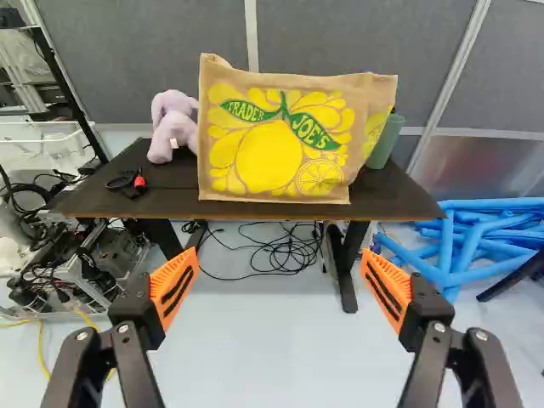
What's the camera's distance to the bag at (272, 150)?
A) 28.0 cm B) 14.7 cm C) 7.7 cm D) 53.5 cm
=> D) 53.5 cm
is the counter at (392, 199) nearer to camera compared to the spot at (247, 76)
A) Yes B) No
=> B) No
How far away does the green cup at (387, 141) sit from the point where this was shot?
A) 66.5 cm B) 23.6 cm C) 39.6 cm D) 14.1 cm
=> A) 66.5 cm
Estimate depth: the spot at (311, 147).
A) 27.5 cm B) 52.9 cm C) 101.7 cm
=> B) 52.9 cm
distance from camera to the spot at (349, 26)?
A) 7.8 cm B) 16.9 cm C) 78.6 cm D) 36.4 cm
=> C) 78.6 cm
